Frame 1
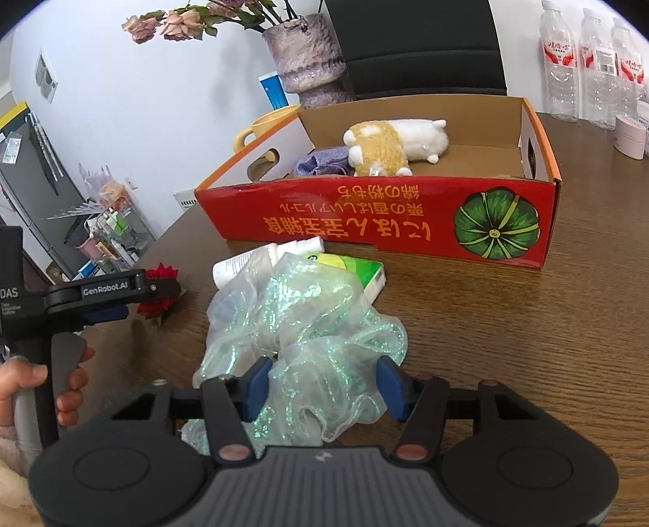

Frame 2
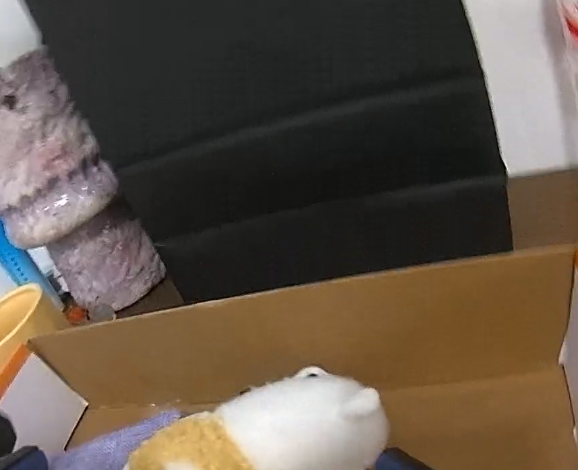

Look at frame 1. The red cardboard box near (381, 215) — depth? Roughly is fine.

21 cm.

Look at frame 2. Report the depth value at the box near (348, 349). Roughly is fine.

25 cm.

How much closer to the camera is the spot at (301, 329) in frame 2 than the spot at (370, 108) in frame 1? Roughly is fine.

10 cm.

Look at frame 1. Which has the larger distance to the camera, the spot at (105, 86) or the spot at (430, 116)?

The spot at (105, 86).

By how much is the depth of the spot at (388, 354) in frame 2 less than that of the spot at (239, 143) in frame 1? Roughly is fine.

23 cm.

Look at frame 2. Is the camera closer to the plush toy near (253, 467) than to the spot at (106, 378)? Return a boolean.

True

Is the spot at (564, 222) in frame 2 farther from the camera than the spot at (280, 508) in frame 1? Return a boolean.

True

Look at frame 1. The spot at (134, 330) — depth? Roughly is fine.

28 cm.

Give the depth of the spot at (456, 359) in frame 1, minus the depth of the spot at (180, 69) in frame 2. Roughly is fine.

-13 cm.

